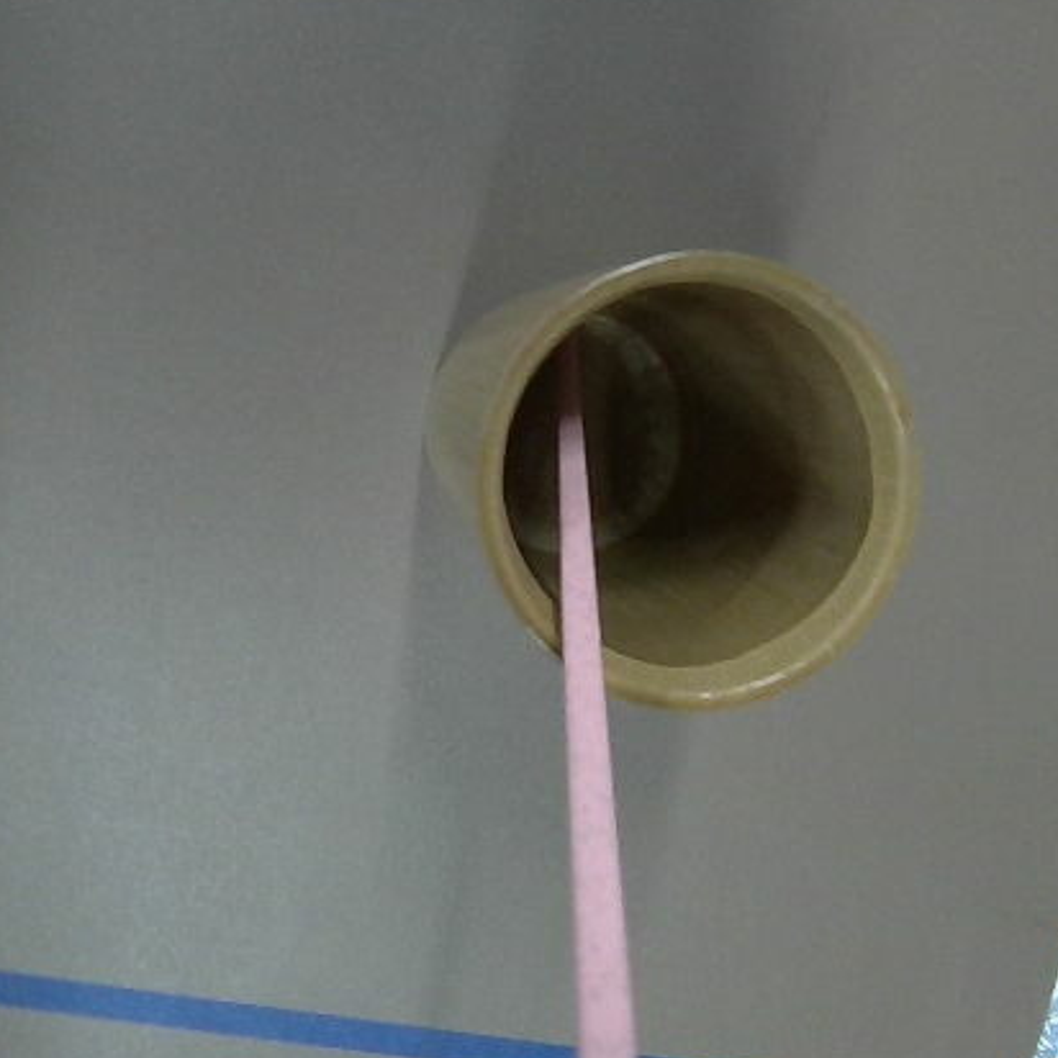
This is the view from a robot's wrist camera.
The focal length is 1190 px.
check: width of the tan cup < 100 mm? -> Yes
Which one is farther, camera-wise: the chopstick or the tan cup? Reply in plain English. -> Given the chopstick and the tan cup, the farther one from the lens is the tan cup.
